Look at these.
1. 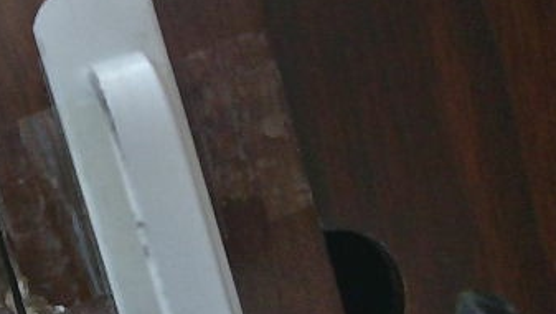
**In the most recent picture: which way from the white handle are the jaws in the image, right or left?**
right

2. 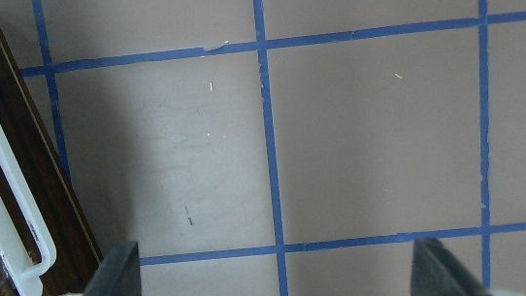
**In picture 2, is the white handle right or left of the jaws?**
left

